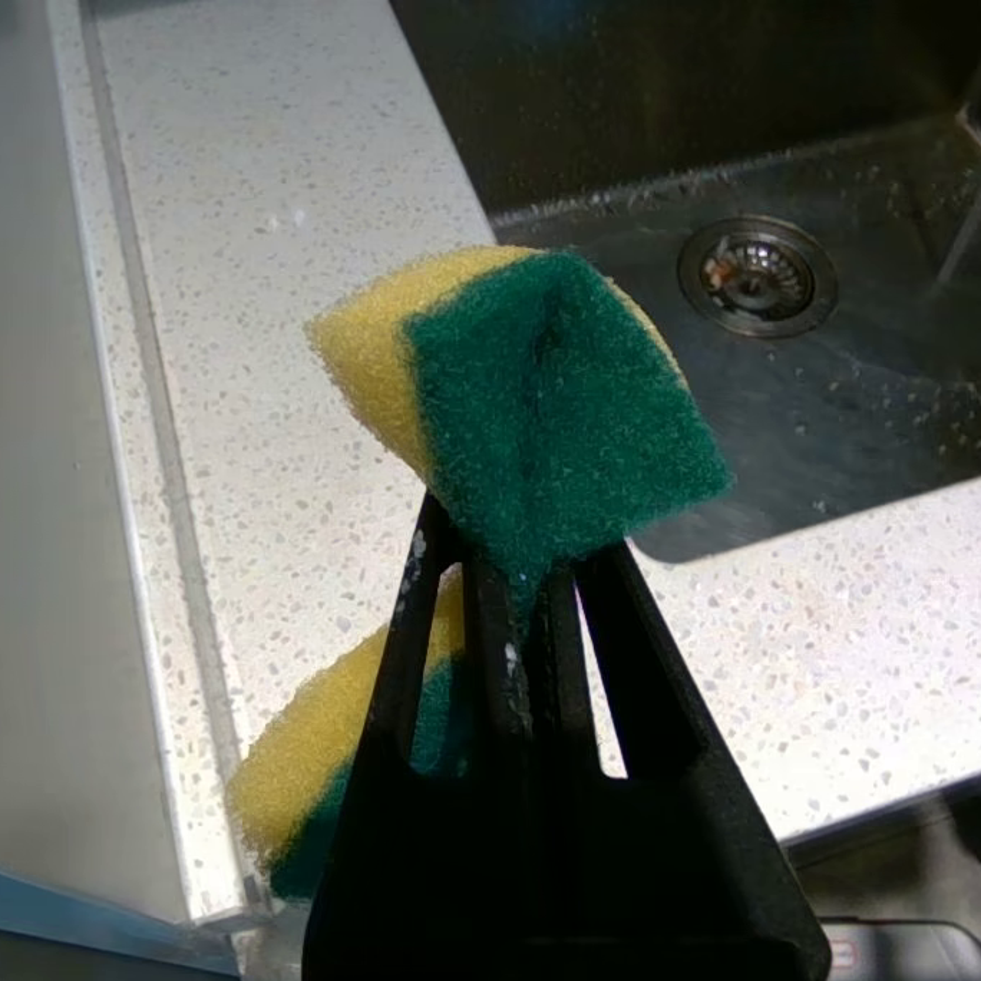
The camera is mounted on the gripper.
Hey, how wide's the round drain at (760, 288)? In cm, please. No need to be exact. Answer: 11 centimeters
